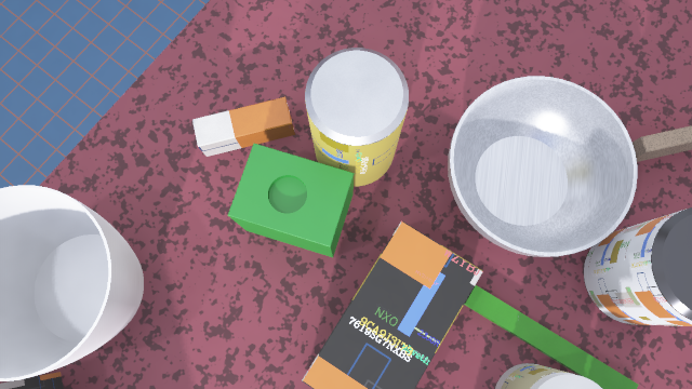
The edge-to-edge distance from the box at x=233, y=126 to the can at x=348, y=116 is 0.019 meters.
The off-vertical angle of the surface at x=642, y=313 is 0 deg.
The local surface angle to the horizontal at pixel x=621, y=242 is 90 deg.
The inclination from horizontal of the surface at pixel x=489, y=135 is 40 deg.
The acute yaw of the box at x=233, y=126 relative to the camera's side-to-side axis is 15 deg.
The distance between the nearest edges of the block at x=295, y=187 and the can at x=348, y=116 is 0.004 meters.
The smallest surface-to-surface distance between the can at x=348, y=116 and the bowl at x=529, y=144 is 0.039 meters.
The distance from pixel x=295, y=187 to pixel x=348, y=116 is 0.075 meters.
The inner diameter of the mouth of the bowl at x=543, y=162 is 0.131 meters.
